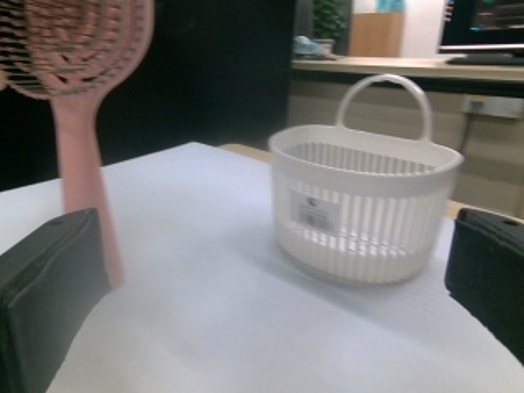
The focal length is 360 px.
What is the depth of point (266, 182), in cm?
50.1
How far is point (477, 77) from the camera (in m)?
0.956
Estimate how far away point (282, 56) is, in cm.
137.0
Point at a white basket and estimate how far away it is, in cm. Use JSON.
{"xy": [364, 184], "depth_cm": 25.3}
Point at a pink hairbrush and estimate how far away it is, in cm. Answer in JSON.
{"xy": [74, 43], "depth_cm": 16.9}
